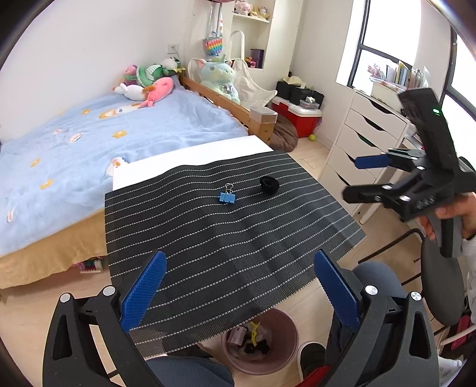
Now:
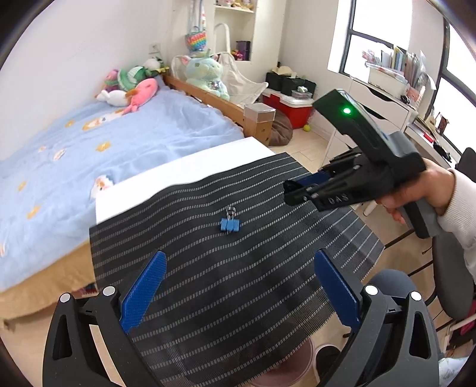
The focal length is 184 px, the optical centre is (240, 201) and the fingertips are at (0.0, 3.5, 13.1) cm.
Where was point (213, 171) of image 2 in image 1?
[219, 158]
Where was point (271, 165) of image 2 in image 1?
[269, 159]
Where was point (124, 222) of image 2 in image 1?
[138, 191]
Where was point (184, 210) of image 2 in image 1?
[190, 184]
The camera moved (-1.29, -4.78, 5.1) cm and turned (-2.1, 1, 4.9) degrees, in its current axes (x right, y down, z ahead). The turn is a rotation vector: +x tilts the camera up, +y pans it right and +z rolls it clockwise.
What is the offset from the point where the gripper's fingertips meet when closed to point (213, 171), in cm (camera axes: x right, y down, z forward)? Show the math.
Match in image 1: (219, 158)
Lens distortion: small
With the camera's turn undone = (219, 158) rotated by (2.1, -1, -4.9) degrees = (212, 153)
Parallax in y = 153 − 171 = -18 px
Pixels from centre = 153 − 201 = -48 px
Depth = (focal length × move down − pixels from centre × move ahead) / parallax = (184 × (-4.78) − (-48) × 5.1) / (-18) = (-879.52 − (-244.8)) / (-18) = -634.72 / (-18) = 35.3 cm
Right of the camera ≈ -5.2 cm
Down from the camera ≈ -6.0 cm
From the fingertips = (right, down, depth) − fingertips = (-5.2, -6.0, 35.3) − (0.0, 3.5, 13.1) = (-5.2, -9.5, 22.2) cm
If I closed now, would that point be between the fingertips? no
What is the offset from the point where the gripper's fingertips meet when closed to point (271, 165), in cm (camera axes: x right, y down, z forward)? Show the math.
Match in image 1: (269, 159)
Lens distortion: too large to triangulate
Estimated depth ≈ 36.7 cm
Right of the camera ≈ 6.3 cm
Down from the camera ≈ -7.3 cm
From the fingertips = (right, down, depth) − fingertips = (6.3, -7.3, 36.7) − (0.0, 3.5, 13.1) = (6.3, -10.8, 23.6) cm
If I closed now, would that point be between the fingertips? no
